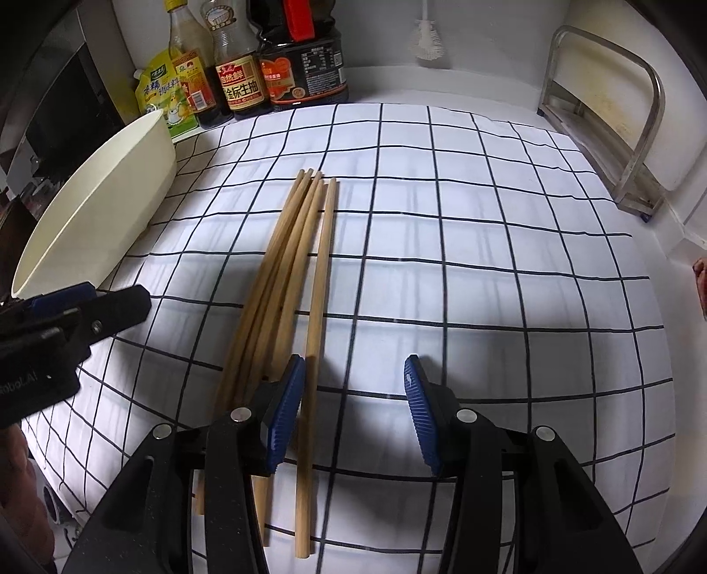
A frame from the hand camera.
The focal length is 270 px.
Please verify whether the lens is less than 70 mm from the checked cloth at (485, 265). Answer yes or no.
no
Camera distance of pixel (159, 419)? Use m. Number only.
0.121
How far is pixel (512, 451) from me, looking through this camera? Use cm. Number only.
6.4
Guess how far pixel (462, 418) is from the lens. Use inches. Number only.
2.9
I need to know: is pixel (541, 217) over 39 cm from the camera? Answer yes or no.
no
